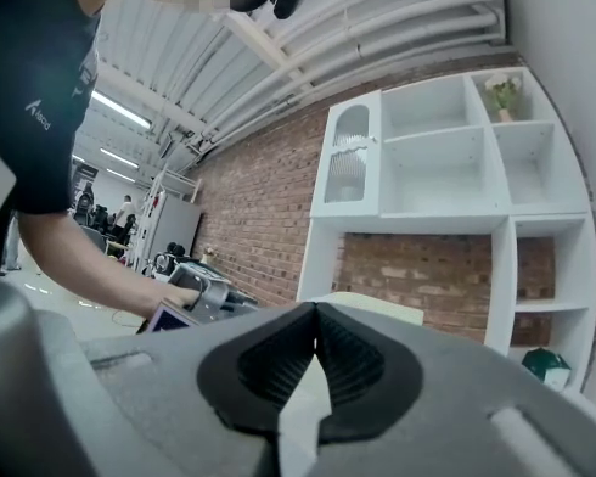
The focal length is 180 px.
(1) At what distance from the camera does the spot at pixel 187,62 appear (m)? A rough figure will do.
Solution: 1.5
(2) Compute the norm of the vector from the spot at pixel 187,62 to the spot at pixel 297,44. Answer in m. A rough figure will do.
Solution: 1.4
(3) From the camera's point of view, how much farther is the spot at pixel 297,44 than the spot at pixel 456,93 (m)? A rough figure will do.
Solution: 0.7
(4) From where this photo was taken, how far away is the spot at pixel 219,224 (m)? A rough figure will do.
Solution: 2.1
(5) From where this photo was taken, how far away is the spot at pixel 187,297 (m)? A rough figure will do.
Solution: 0.2
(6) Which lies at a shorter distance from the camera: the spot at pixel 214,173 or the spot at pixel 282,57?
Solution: spot at pixel 282,57
